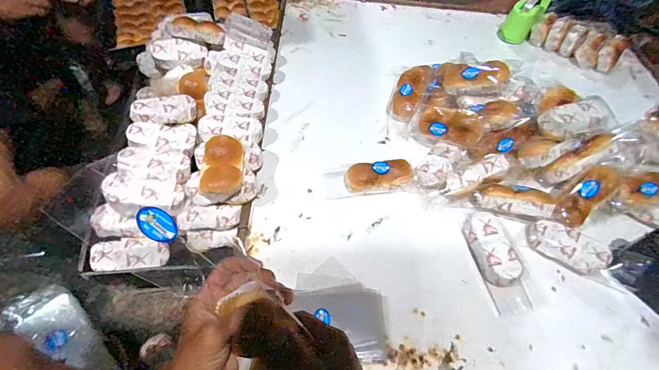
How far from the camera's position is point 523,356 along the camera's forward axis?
23.44 inches

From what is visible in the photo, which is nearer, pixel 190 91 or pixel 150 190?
pixel 150 190

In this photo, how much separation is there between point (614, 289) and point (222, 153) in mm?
825

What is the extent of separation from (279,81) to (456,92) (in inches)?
18.18

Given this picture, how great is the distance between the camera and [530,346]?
605 mm

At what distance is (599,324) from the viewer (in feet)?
2.14

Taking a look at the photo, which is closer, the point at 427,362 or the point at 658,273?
the point at 427,362

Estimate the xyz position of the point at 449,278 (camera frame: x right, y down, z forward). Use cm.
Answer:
(23.0, 18.0, 67.2)

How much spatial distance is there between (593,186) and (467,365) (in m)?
0.44

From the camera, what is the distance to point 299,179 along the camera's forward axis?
78.9 centimetres

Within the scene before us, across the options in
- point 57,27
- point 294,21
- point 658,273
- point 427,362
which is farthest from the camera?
point 294,21

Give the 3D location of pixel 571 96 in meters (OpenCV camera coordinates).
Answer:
(0.523, -0.191, 0.756)

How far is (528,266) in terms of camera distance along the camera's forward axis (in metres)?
0.70

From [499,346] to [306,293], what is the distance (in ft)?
1.14

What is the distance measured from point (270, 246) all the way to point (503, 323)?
17.78 inches

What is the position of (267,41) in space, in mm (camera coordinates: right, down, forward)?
(-177, -412, 1002)

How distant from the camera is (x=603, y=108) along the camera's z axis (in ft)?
2.36

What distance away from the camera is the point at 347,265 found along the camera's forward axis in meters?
0.69

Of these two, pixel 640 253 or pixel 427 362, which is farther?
pixel 640 253

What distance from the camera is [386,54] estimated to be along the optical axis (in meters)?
1.08

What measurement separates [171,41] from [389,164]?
637mm

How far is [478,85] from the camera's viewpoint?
0.79m

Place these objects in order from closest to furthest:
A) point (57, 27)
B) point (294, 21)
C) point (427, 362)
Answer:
point (427, 362)
point (57, 27)
point (294, 21)
